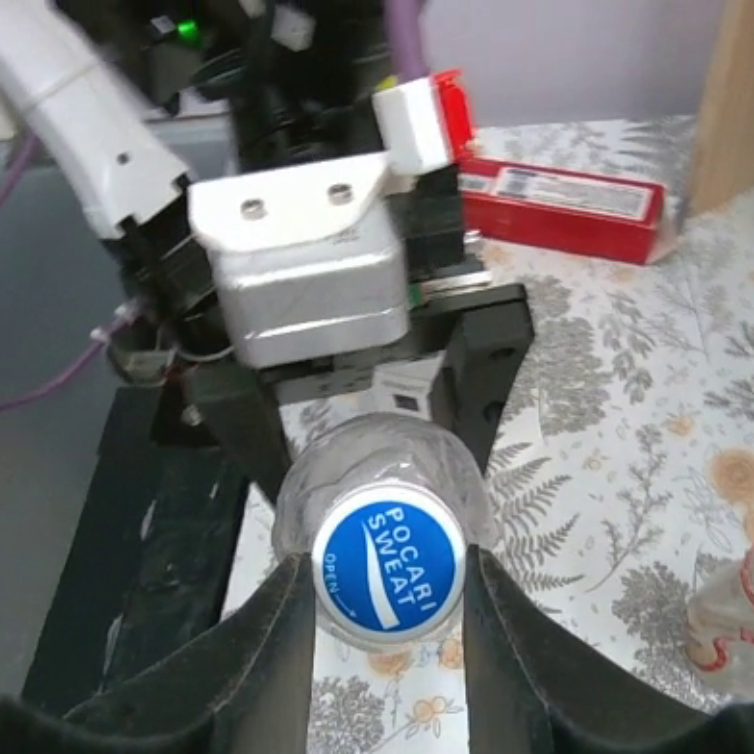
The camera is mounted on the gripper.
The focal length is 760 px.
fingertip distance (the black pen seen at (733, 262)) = Not visible
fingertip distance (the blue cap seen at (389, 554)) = 0.5 in
